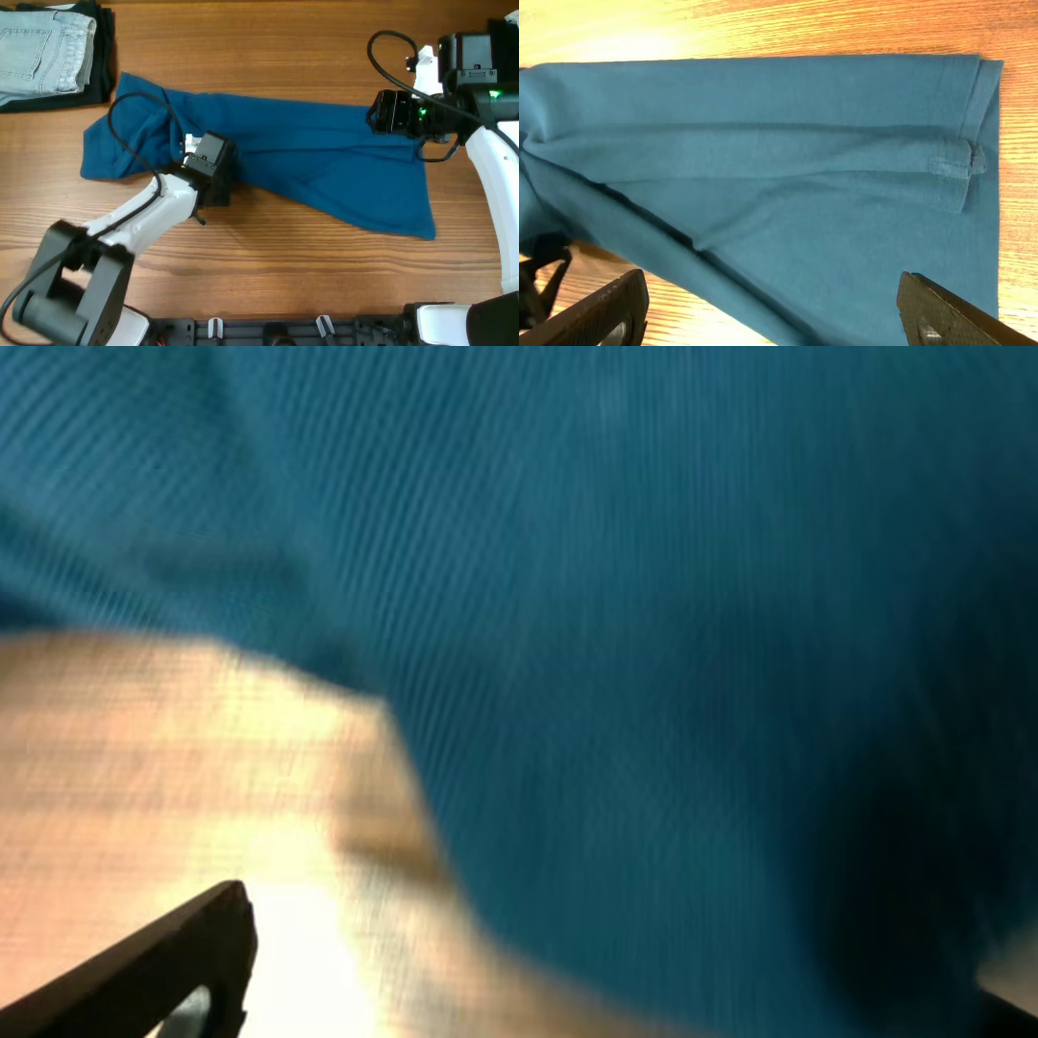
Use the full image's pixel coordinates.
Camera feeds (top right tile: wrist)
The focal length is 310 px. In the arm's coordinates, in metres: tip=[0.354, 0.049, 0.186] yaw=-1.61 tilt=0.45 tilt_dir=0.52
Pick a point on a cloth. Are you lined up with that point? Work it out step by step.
Cloth: pixel (792, 163)
Spot straight below the gripper: (833, 199)
Offset right in the picture ≈ -0.038 m
Offset up in the picture ≈ 0.033 m
Picture right, in the arm's axes = (cos(yaw), sin(yaw)) = (cos(-1.61), sin(-1.61)) = (-0.039, -0.999)
Picture up, in the arm's axes = (-sin(yaw), cos(yaw)) = (0.999, -0.039)
Move = offset right · picture right + offset up · picture up = -0.038 · (-0.039, -0.999) + 0.033 · (0.999, -0.039) = (0.034, 0.037) m
Goal = tip + move = (0.354, 0.049) + (0.034, 0.037) = (0.388, 0.086) m
Distance to move = √(0.034² + 0.037²) = 0.050 m
Lined up (within 0.02 m)? 0.050 ≥ 0.02, so no
